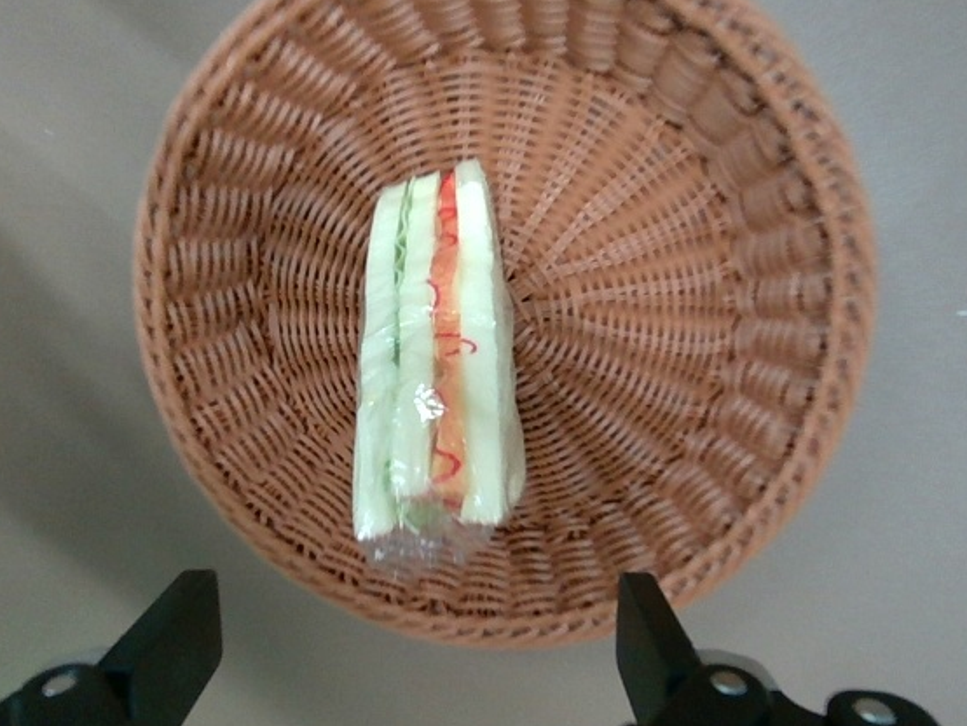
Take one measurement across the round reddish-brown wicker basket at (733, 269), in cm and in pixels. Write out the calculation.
Real size ~ 29.1 cm
Opposite edges: (135, 291), (873, 291)
Size in the image = 873 - 135 = 738 px
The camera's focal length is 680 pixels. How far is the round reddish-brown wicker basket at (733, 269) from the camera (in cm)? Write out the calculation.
Depth = focal length * real size / size in the image = 680 * 29.1 / 738 = 26.8 cm
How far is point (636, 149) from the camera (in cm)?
28.3
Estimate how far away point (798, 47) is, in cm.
27.7
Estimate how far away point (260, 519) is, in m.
0.306
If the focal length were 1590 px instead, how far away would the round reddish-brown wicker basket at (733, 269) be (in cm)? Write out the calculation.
Depth = focal length * real size / size in the image = 1590 * 29.1 / 738 = 62.7 cm
